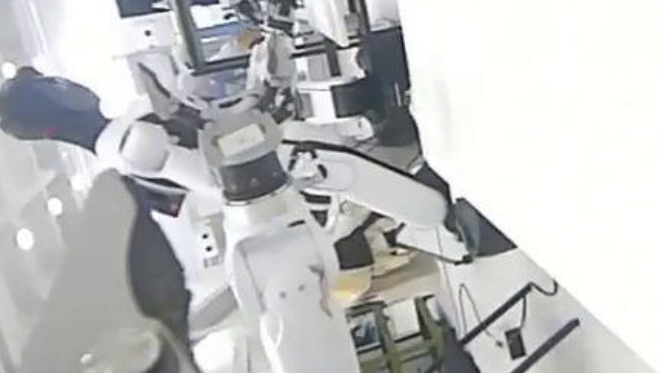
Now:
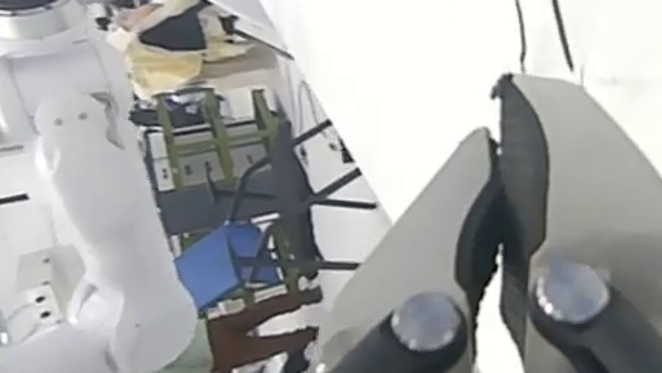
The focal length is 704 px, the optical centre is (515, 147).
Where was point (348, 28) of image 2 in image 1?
[534, 149]
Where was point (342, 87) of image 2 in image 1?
[533, 209]
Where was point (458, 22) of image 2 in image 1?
[647, 80]
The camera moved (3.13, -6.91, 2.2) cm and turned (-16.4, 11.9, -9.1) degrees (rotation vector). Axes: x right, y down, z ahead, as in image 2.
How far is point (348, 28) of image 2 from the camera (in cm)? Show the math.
In image 1: (534, 149)
Lens distortion: small
With the camera's turn undone = (534, 149) rotated by (16.4, -11.9, 9.1) degrees = (400, -69)
Parallax in y = -69 - 28 = -97 px
Pixels from centre = -69 - 147 = -216 px
Depth = (focal length × move down - pixels from centre × move ahead) / parallax = (704 × (-6.91) - (-216) × 2.2) / (-97) = (-4864.64 - (-475.2)) / (-97) = -4389.44 / (-97) = 45.3 cm
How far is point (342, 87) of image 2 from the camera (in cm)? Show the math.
In image 1: (533, 209)
Lens distortion: small
With the camera's turn undone = (533, 209) rotated by (16.4, -11.9, 9.1) degrees = (390, -5)
Parallax in y = -5 - 87 = -92 px
Pixels from centre = -5 - 147 = -152 px
Depth = (focal length × move down - pixels from centre × move ahead) / parallax = (704 × (-6.91) - (-152) × 2.2) / (-92) = (-4864.64 - (-334.4)) / (-92) = -4530.24 / (-92) = 49.2 cm
